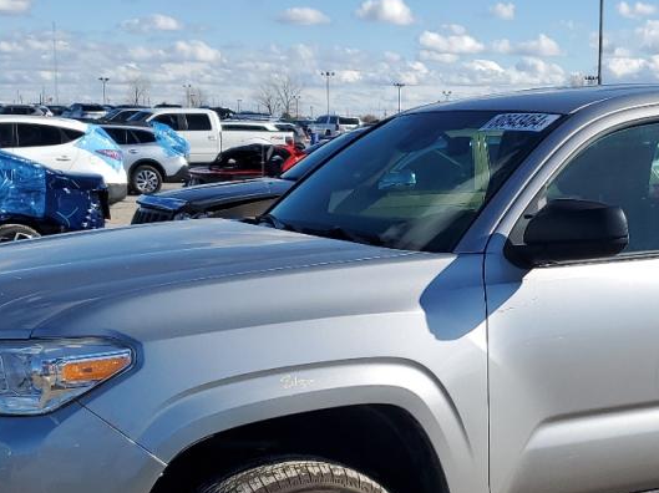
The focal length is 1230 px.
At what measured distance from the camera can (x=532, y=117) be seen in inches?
163

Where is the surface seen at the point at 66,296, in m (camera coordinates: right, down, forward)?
(-0.70, 0.14, 3.44)

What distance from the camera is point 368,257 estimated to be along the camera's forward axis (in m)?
3.73

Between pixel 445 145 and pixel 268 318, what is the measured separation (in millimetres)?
1255

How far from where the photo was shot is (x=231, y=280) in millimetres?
3486

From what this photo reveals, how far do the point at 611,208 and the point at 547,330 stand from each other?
42cm

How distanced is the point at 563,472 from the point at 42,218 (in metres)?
8.63

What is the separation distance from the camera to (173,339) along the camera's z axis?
3.28m

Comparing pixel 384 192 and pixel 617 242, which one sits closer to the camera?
pixel 617 242

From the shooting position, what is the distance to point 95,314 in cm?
330

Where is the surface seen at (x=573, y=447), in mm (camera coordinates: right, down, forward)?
(758, 625, 3742)

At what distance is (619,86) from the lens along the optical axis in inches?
176

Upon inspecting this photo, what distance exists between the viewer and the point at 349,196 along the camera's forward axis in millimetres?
4539

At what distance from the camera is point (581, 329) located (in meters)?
3.71

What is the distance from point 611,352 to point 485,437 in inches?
19.9

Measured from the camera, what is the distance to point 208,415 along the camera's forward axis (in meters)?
3.26

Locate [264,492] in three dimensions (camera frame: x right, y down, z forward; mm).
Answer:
(-172, 657, 3288)

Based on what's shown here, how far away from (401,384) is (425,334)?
17 cm

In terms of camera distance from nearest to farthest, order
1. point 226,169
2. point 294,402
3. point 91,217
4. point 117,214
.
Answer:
point 294,402 → point 91,217 → point 226,169 → point 117,214

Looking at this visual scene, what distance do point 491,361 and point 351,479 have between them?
0.55m

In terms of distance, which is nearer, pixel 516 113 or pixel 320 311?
pixel 320 311

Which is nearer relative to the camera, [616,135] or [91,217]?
[616,135]

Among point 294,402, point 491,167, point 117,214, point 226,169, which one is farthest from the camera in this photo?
point 117,214
